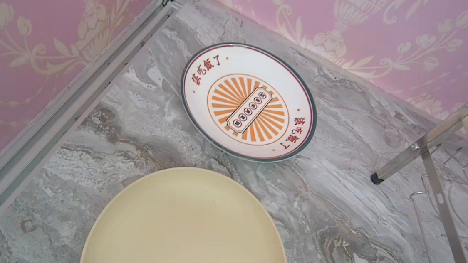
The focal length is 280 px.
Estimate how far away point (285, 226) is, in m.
0.346
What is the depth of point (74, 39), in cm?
38.4
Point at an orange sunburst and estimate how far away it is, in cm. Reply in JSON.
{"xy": [231, 90], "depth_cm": 41.6}
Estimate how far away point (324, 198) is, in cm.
37.9
